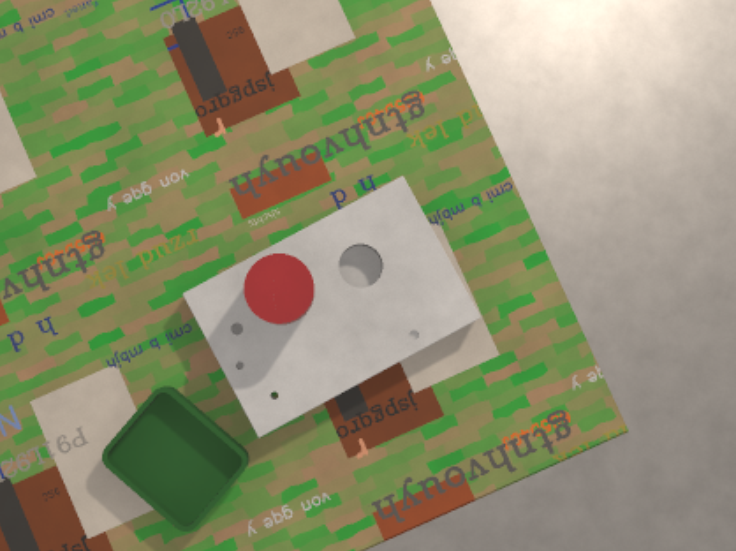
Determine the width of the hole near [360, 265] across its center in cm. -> 3.5
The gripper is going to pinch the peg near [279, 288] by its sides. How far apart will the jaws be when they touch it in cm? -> 5.3
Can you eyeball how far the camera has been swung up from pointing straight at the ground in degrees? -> 5
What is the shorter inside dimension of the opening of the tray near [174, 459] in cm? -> 7.1
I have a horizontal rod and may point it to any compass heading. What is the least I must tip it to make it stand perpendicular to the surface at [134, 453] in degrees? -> 90
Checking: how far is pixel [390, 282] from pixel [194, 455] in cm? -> 20.8
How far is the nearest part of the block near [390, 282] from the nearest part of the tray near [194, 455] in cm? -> 1.6
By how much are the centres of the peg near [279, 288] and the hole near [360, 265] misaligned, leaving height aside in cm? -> 6.6
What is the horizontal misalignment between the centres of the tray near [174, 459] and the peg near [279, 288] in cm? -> 15.6
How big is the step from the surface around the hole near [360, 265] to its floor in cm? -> 1.5
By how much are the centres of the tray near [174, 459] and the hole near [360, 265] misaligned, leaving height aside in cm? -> 21.1
